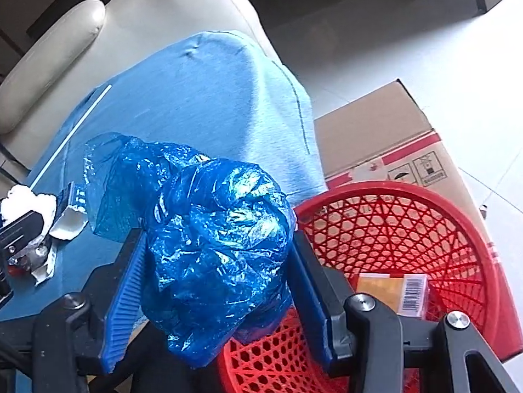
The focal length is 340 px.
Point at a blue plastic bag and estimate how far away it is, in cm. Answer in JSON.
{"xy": [218, 222], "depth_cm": 11.2}
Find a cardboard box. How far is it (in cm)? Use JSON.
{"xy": [379, 138], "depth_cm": 46.5}
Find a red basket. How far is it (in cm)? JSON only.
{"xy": [367, 226], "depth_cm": 30.9}
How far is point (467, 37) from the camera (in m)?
0.954
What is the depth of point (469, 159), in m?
0.729
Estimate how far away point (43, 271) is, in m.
0.441
